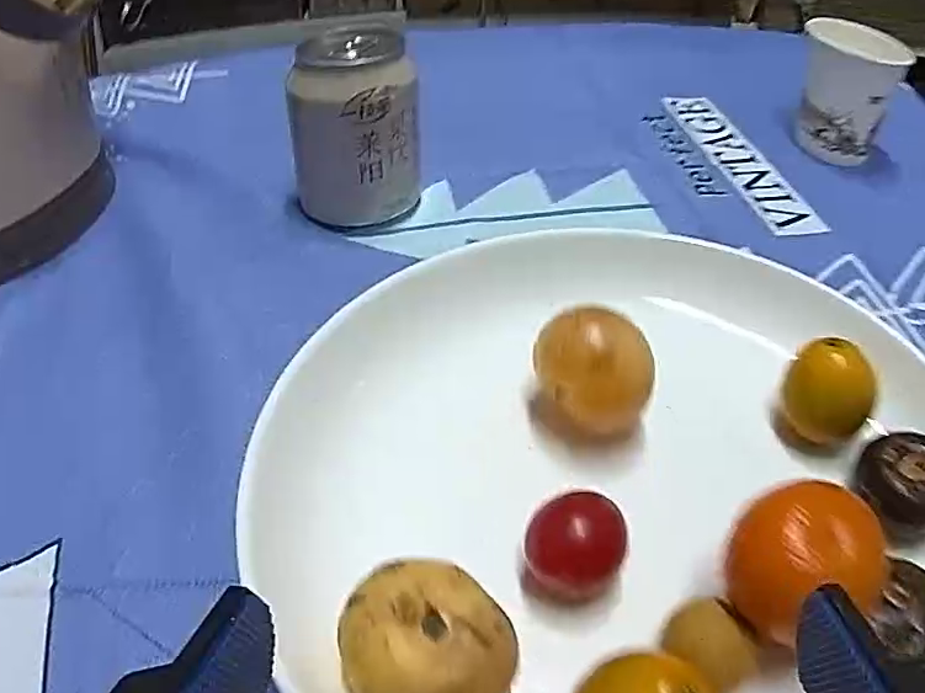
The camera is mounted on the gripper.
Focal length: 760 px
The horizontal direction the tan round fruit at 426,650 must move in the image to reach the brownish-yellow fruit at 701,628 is right.
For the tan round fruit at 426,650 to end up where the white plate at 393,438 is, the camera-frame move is 1 inch left, 2 inches up and 4 inches forward.
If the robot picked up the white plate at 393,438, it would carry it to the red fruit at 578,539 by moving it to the right in the frame.
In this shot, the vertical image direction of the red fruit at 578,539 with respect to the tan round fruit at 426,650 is up.
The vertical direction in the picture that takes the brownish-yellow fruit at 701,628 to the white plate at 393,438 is up.
